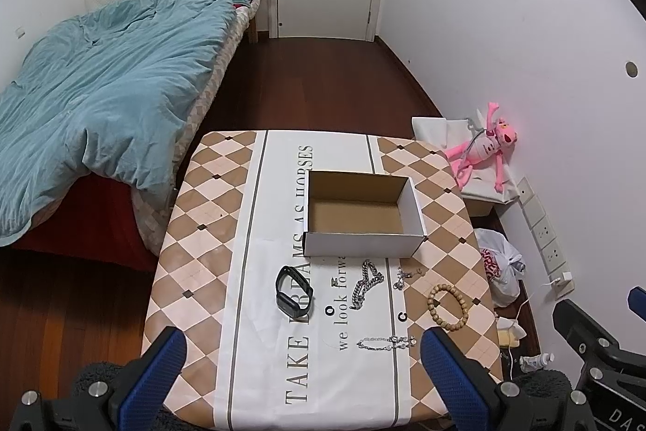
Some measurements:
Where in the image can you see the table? <202, 255>
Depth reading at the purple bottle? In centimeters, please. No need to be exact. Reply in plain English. I can't spot any purple bottle.
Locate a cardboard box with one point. <362, 251>
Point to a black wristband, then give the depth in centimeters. <293, 292>, 42cm
